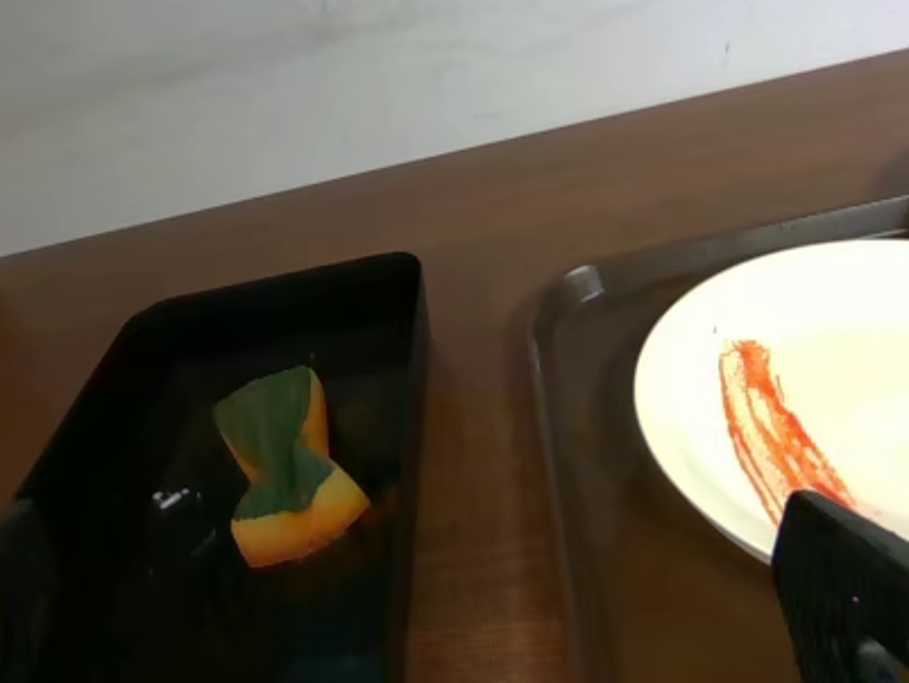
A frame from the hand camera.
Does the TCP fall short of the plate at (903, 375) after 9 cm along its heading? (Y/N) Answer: Y
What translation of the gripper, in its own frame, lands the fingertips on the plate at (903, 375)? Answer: 7.9 in to the right; 3.8 in down; 7.2 in forward
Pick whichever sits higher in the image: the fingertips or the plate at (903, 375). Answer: the plate at (903, 375)
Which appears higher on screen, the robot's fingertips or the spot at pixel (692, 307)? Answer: the spot at pixel (692, 307)
